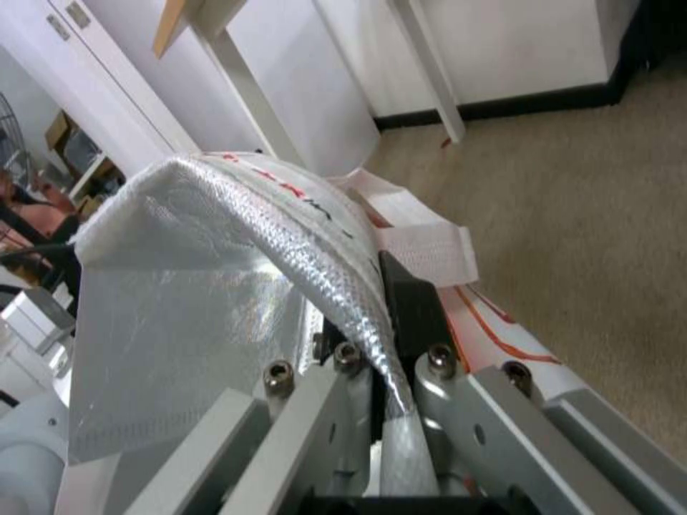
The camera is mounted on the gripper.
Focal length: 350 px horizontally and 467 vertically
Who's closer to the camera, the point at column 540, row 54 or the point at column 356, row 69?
point at column 540, row 54

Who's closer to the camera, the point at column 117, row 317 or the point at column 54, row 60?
point at column 117, row 317

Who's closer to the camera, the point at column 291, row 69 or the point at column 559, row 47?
point at column 559, row 47

